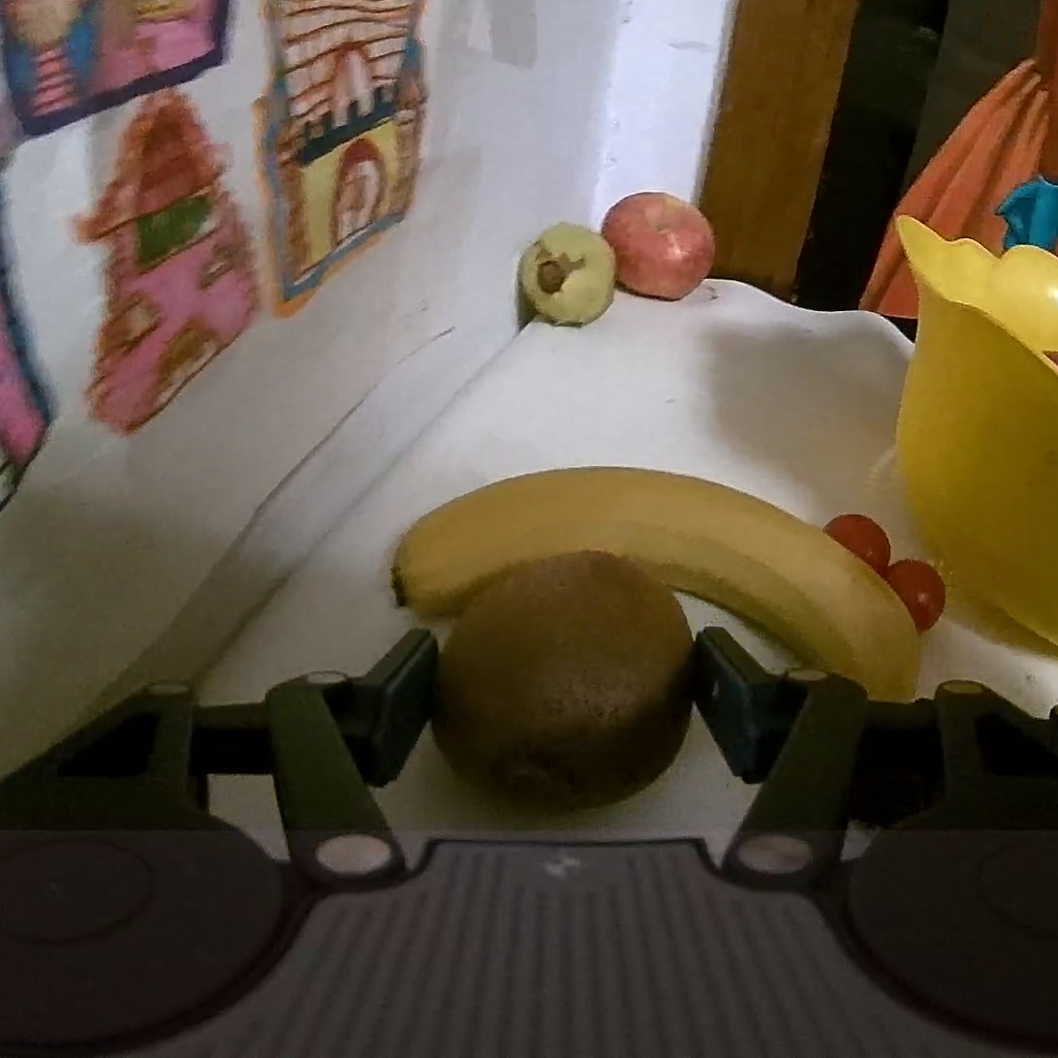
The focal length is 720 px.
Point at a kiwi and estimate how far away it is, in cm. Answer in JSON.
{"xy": [566, 671], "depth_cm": 12.8}
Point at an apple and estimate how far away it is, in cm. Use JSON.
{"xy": [663, 238], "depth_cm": 39.1}
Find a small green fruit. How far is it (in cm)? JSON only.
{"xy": [566, 269], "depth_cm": 34.3}
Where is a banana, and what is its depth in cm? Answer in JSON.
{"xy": [716, 544], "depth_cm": 20.1}
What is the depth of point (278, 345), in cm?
15.9
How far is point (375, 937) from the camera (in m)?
0.048
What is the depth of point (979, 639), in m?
0.215
